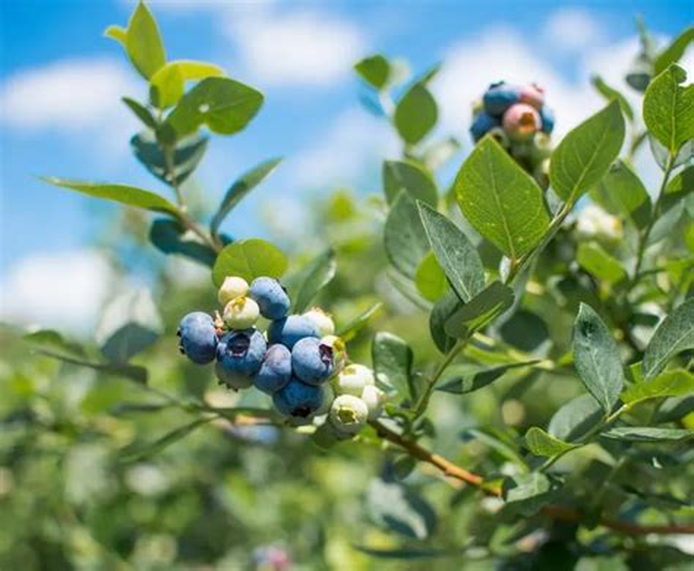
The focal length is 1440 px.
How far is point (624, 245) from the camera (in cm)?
47.6
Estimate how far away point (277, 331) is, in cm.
38.7
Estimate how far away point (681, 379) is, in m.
0.36
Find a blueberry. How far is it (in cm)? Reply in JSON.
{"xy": [198, 337], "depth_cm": 38.0}
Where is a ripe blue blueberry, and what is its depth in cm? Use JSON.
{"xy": [299, 398], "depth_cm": 38.1}
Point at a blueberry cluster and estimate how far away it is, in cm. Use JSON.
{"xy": [281, 355], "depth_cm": 37.9}
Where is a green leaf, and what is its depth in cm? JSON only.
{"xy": [119, 195], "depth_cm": 42.9}
